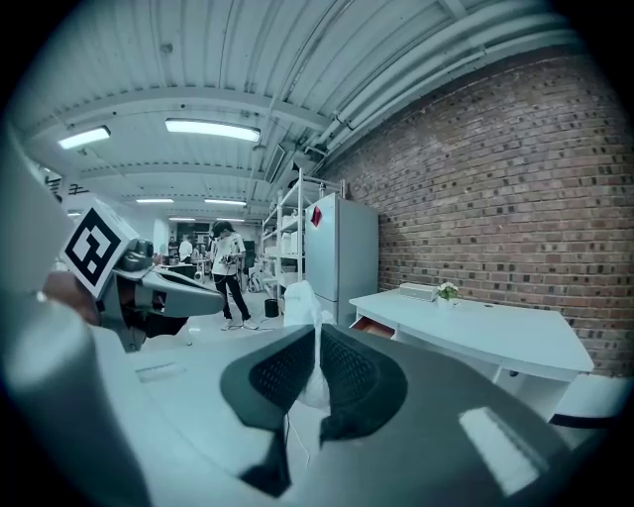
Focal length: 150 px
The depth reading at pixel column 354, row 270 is 1.2 m.
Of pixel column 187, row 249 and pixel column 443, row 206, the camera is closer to pixel column 443, row 206.
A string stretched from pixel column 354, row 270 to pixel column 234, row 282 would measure 1.5 m.
